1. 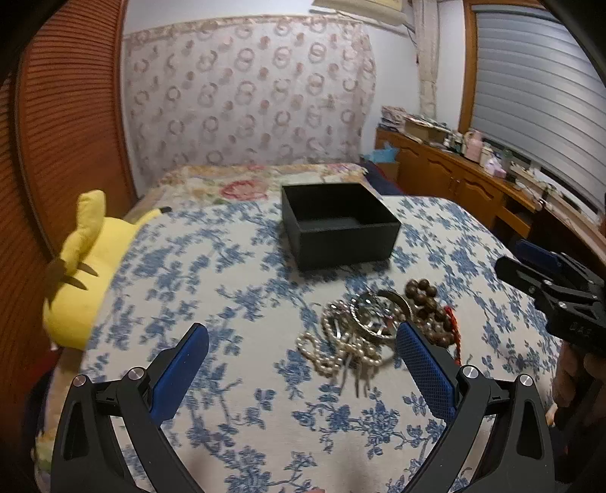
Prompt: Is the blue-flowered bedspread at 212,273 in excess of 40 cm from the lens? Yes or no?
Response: No

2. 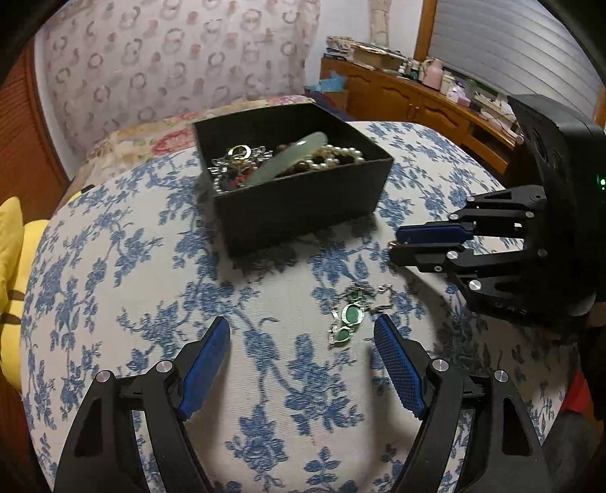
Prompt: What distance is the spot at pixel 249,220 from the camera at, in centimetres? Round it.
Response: Its depth is about 13 cm.

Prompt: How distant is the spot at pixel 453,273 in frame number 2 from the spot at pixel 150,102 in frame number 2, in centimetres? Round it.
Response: That's roughly 212 cm.

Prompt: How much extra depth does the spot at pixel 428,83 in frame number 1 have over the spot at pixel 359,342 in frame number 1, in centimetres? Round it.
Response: The spot at pixel 428,83 in frame number 1 is 129 cm farther back.

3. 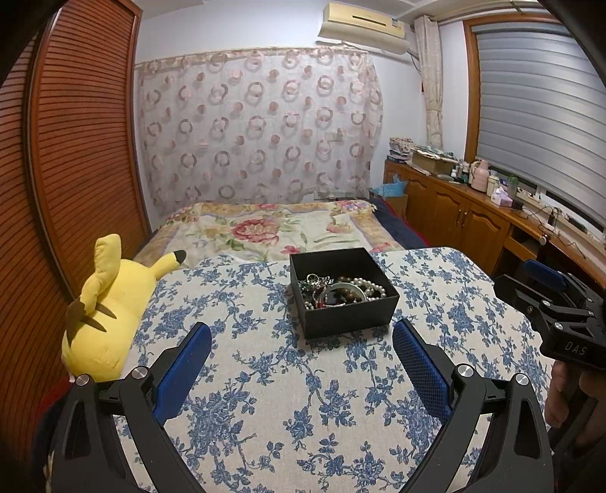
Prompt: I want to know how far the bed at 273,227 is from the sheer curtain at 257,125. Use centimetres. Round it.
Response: Roughly 117 cm.

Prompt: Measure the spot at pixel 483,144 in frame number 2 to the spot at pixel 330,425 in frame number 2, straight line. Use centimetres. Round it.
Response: Somewhere around 138 cm.

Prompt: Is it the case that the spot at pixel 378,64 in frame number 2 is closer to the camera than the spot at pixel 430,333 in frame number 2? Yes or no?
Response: No

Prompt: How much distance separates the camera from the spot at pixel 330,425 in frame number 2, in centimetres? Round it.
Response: 10 cm, roughly.

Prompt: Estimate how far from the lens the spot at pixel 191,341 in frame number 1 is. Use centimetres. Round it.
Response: Somewhere near 9 cm.

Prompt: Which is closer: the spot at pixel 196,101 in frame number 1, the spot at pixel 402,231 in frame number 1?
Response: The spot at pixel 402,231 in frame number 1 is nearer.

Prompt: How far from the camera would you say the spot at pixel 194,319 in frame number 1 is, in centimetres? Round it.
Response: Its depth is about 21 cm.

